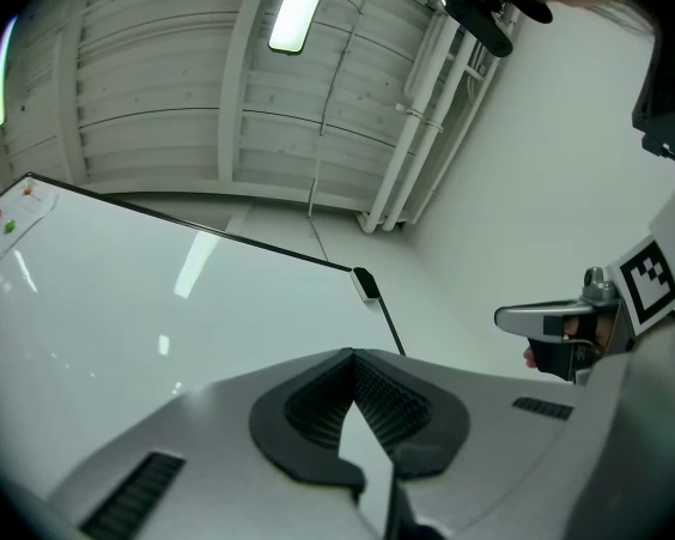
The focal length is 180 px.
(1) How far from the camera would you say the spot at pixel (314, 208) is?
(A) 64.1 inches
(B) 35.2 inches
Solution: (A) 64.1 inches
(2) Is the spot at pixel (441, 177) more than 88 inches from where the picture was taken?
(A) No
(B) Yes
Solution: (A) No
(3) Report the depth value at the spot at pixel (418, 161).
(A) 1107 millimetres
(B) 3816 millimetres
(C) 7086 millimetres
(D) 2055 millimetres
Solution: (A) 1107 millimetres
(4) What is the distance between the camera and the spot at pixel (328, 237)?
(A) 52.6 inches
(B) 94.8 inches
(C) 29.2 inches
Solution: (A) 52.6 inches
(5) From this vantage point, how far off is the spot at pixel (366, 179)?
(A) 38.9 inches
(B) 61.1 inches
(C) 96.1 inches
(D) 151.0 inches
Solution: (B) 61.1 inches
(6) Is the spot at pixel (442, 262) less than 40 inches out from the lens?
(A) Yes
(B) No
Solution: (B) No
